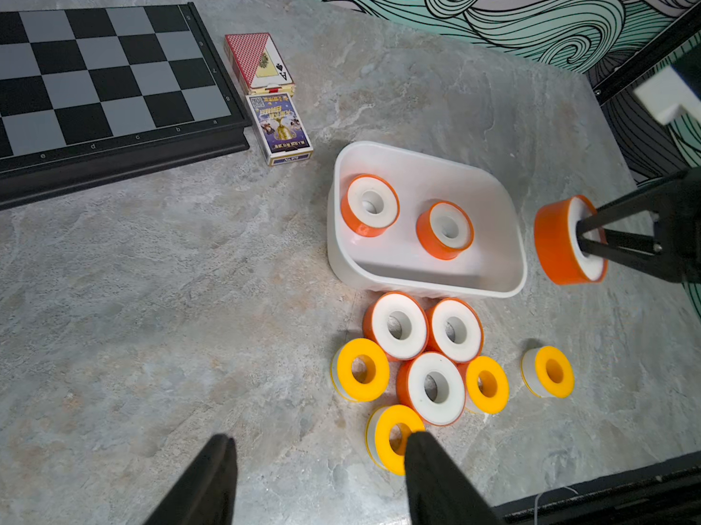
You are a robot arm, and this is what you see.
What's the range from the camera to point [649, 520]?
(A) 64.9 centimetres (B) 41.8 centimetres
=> B
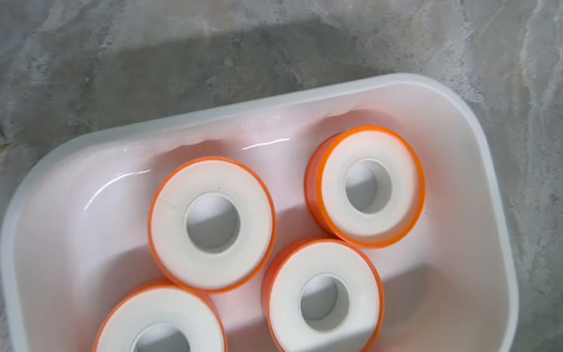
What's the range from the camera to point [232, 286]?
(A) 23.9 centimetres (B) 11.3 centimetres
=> A
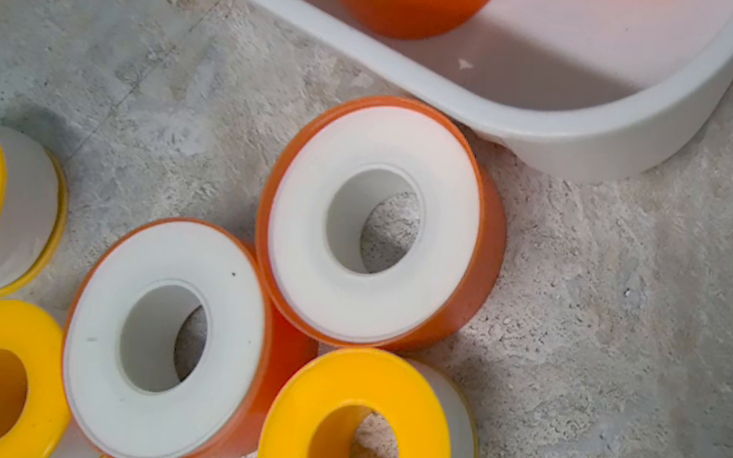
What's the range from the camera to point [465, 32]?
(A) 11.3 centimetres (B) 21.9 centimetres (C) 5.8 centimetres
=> B
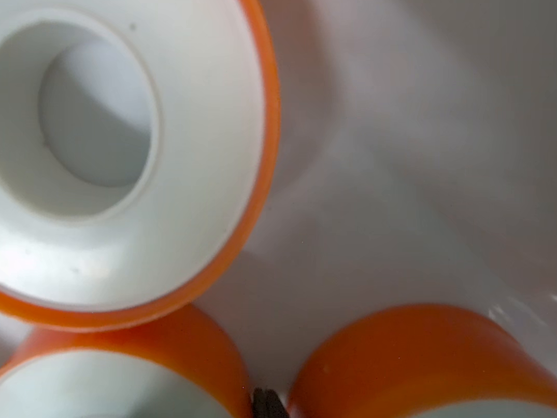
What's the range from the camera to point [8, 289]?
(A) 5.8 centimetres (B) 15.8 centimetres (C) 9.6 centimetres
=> A
